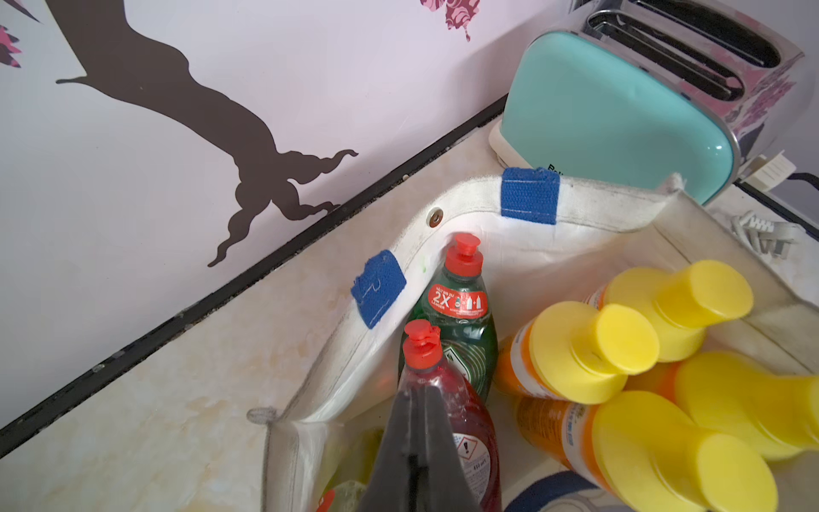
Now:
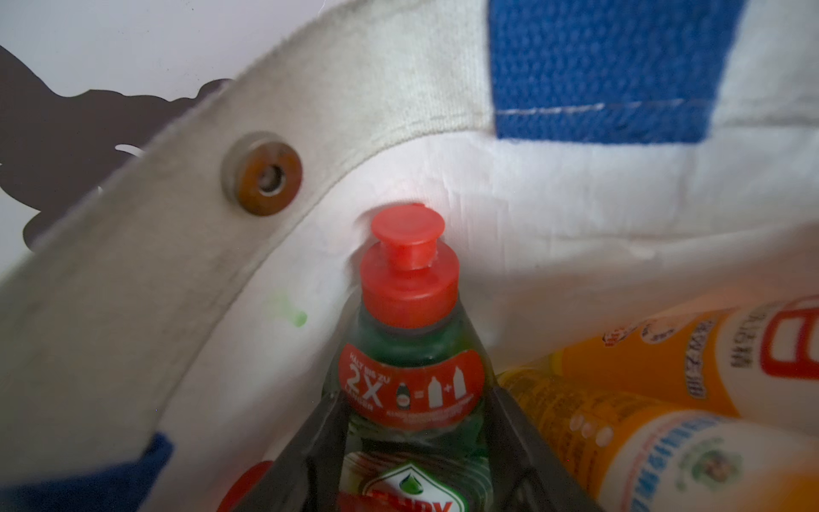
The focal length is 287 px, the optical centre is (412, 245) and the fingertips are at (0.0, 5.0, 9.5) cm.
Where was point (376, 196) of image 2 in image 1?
[455, 228]
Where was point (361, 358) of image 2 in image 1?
[442, 288]
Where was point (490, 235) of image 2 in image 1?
[497, 247]
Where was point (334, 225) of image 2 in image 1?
[441, 235]
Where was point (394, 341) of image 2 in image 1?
[457, 281]
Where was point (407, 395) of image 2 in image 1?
[459, 302]
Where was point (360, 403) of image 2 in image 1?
[439, 307]
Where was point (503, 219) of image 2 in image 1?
[502, 242]
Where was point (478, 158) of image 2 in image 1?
[494, 220]
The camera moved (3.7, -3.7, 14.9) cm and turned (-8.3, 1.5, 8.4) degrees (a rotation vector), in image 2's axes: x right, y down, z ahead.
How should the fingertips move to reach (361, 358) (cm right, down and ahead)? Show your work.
Same point in image 1: (442, 288)
Lens distortion: small
With the camera's turn undone = (442, 288) rotated by (8.3, -1.5, -8.4) degrees = (437, 242)
Shift in y = 242 - 358 = -116 px
Pixels from centre = 242 - 245 = -3 px
Depth = (focal length * move down - pixels from centre * move ahead) / shift = (287 * (-3.7) - (-3) * 14.9) / (-116) = (-1061.9 - (-44.7)) / (-116) = -1017.2 / (-116) = 8.8 cm
Right of the camera: about -1.5 cm
Down from the camera: about 3.2 cm
Offset = (right, down, depth) - fingertips = (-1.5, 3.2, 8.8) - (0.0, 5.0, 9.5) = (-1.5, -1.8, -0.7) cm
Between the fingers? no
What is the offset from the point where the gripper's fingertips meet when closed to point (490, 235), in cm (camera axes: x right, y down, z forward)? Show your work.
Same point in image 1: (497, 247)
Lens distortion: small, but non-square pixels can throw off triangulation
Estimated depth: about 8.9 cm
Right of the camera = (x - centre x) * depth / focal length = (490 - 412) * 8.9 / 287 = 2.4 cm
Down from the camera = (y - centre y) * depth / focal length = (235 - 245) * 8.9 / 287 = -0.3 cm
Offset = (right, down, depth) - fingertips = (2.4, -0.3, 8.9) - (0.0, 5.0, 9.5) = (2.4, -5.3, -0.6) cm
Between the fingers? no
